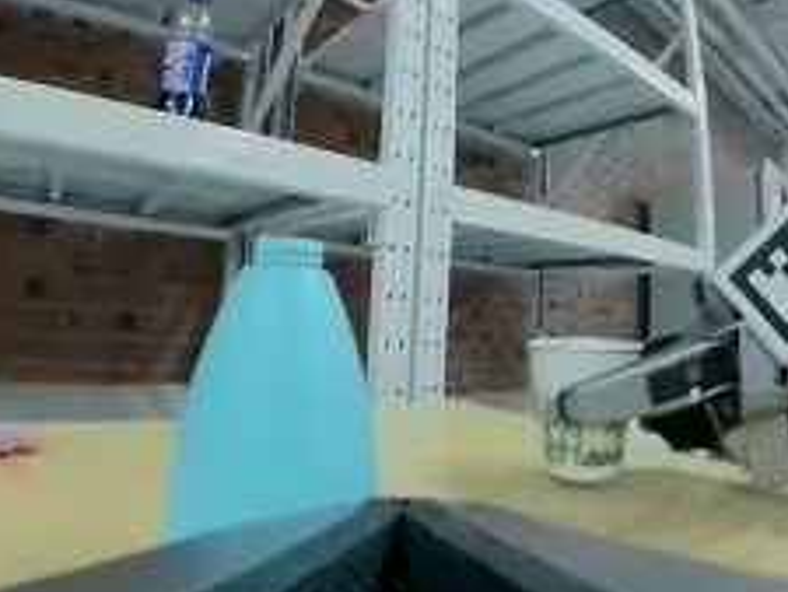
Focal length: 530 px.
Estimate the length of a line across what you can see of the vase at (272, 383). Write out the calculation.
Real size ≈ 6.1 cm
Edges: (187, 394), (360, 372)
Apparent size = √((360 - 187)² + (394 - 372)²) = 174 px
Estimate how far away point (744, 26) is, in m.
2.544
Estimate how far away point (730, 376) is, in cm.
27.8
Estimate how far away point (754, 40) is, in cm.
265.5
